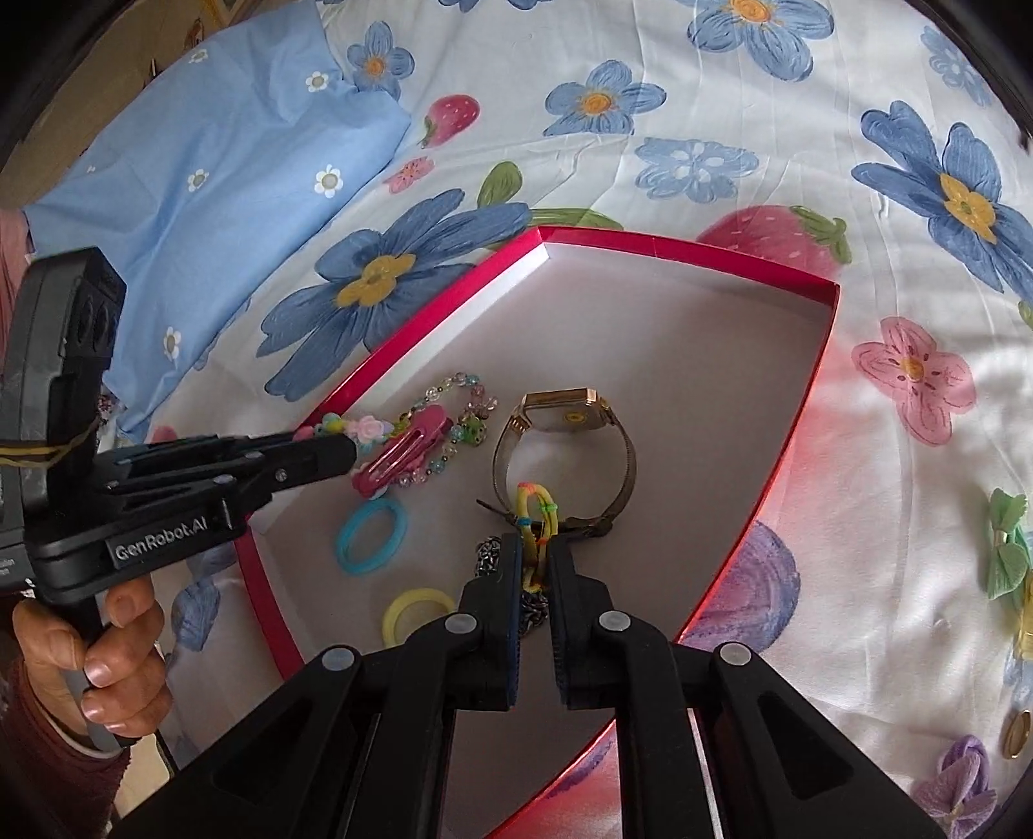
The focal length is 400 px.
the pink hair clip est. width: 2.1 centimeters
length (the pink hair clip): 5.9 centimeters
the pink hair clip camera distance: 18.8 centimeters
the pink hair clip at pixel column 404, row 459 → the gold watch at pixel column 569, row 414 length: 8.3 centimeters
